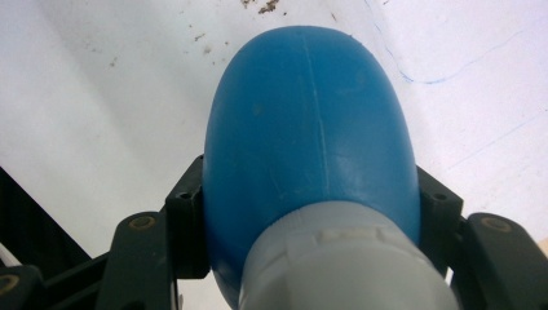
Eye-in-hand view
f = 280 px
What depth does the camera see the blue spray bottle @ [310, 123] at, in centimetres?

Around 7 centimetres.

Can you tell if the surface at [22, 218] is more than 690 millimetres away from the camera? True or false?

false

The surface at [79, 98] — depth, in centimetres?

The depth is 21 centimetres.

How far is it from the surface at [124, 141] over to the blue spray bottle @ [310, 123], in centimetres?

Approximately 19 centimetres.

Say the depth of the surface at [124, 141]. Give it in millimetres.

Approximately 217 millimetres.

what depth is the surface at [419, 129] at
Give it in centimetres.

Around 23 centimetres.

